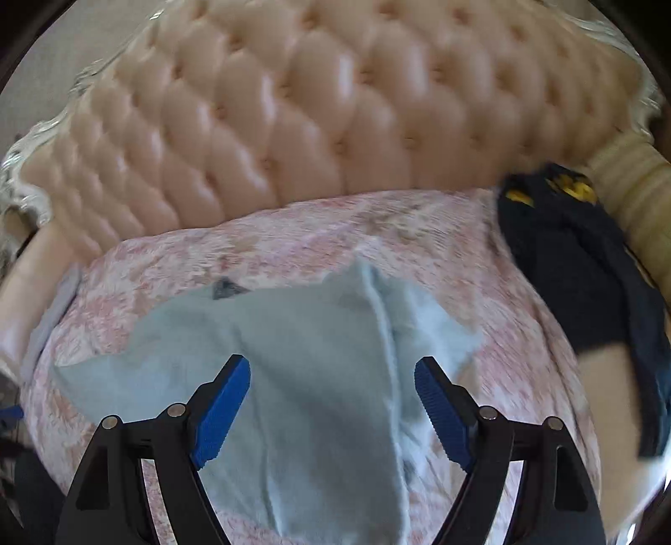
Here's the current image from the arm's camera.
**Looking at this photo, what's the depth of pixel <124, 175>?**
451 mm

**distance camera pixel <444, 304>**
220 mm

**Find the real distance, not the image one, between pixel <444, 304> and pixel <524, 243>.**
150 mm

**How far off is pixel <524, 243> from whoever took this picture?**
245 mm

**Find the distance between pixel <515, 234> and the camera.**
265 mm

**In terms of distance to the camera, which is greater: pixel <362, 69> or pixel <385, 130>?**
Pixel <385, 130>

